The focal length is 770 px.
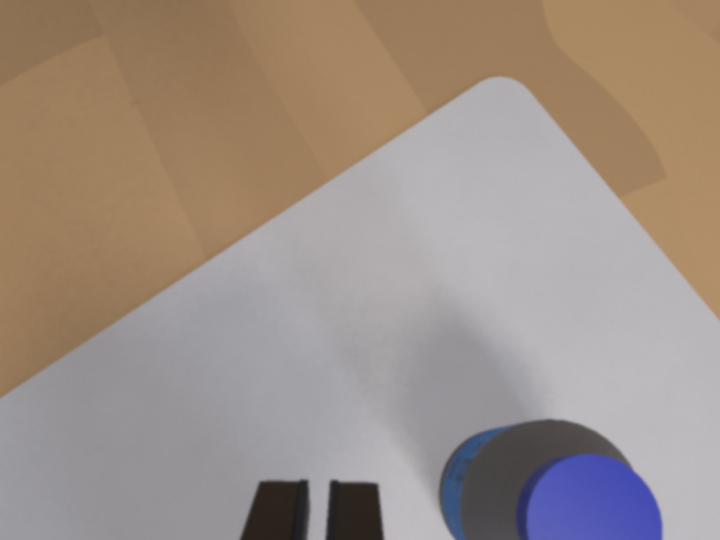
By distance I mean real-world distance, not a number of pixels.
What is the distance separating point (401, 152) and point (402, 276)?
53 millimetres

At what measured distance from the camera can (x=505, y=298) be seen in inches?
12.05

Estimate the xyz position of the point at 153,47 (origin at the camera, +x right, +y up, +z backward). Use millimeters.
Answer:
(-90, 97, -335)

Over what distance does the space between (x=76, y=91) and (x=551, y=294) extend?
8.56 inches

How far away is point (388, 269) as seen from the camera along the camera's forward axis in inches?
12.19

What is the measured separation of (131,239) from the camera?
12.41 inches

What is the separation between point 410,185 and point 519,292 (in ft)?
0.20

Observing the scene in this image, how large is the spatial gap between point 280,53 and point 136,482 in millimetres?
185

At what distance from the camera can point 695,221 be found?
0.31m

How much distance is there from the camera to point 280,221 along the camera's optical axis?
31.5 centimetres

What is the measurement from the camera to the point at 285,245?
0.31 metres

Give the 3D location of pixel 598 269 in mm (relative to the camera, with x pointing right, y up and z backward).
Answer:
(96, 0, -308)

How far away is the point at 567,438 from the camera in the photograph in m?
0.20

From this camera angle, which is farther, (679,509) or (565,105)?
(565,105)

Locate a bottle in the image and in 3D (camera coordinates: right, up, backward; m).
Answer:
(549, 504), at (0.042, -0.052, -0.171)

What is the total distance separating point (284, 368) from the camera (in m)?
0.30
